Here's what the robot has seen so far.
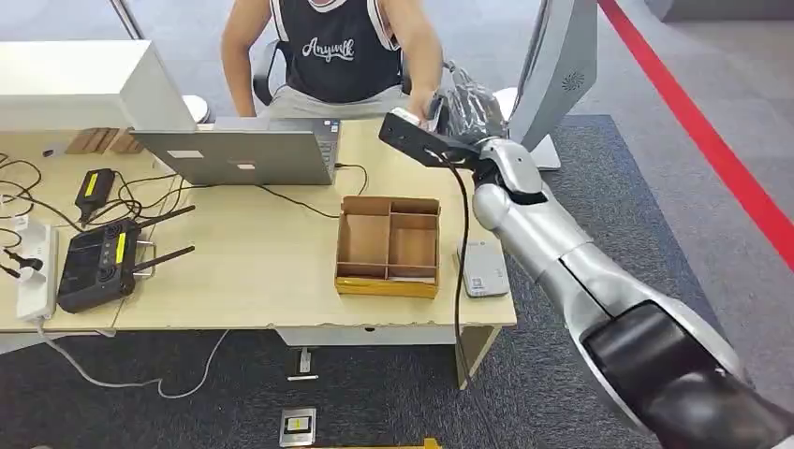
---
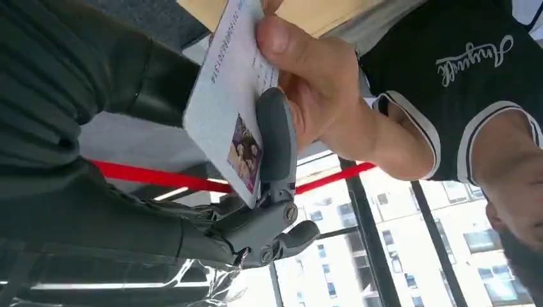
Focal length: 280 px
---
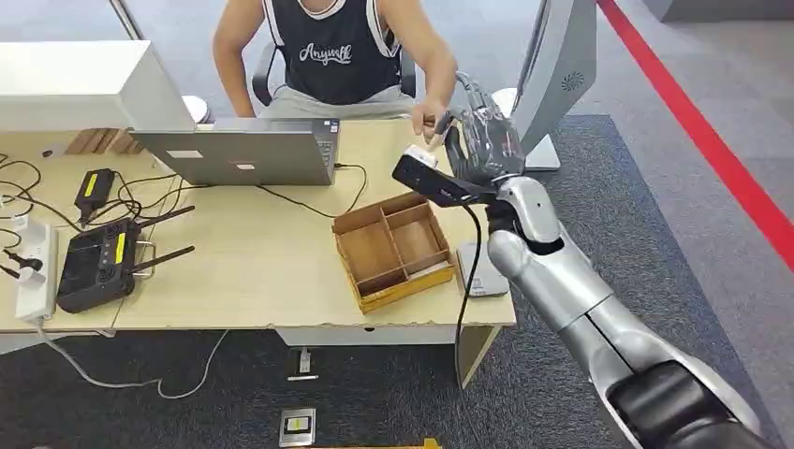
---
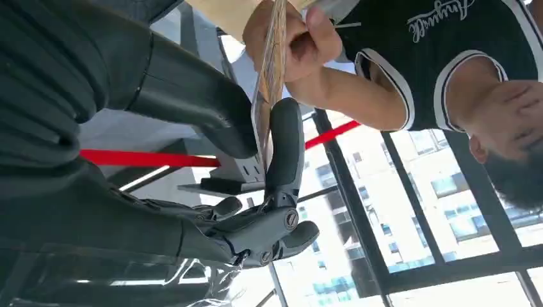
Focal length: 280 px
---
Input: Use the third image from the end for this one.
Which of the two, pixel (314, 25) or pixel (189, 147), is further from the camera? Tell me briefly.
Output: It's pixel (189, 147).
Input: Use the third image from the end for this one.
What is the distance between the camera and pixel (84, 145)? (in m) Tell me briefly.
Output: I'd say 2.4 m.
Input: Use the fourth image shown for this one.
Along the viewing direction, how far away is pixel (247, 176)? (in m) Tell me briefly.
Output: Looks like 1.2 m.
